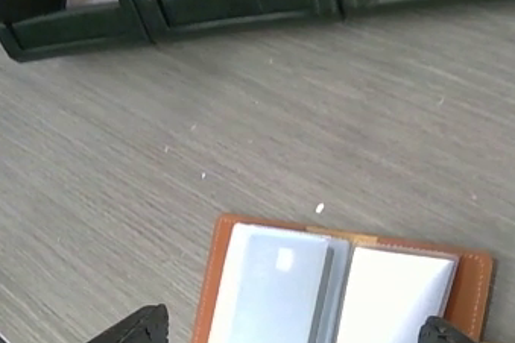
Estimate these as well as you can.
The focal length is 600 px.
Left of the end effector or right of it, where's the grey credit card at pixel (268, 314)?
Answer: I'd say left.
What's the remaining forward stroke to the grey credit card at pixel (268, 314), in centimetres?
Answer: Approximately 9.7 centimetres.
